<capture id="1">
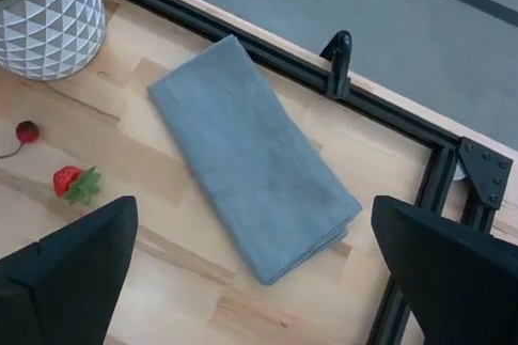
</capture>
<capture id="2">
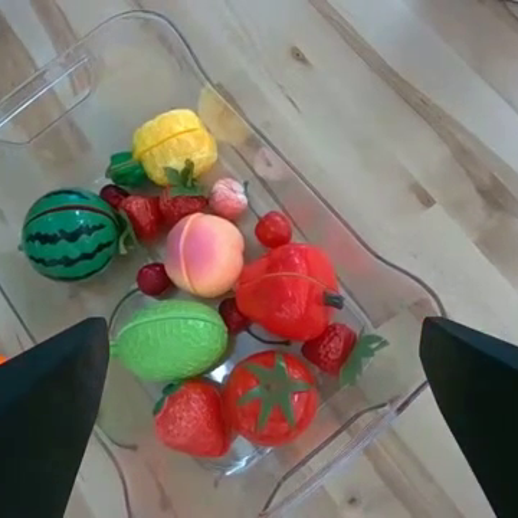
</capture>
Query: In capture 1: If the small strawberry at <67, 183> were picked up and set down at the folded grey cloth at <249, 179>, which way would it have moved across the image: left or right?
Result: Right
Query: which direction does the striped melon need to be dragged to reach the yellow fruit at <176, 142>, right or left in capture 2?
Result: Right
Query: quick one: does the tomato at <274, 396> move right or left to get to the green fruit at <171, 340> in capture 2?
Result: Left
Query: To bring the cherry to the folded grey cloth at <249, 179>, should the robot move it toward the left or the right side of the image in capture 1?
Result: Right
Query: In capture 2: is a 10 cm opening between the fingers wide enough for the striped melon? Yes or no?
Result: Yes
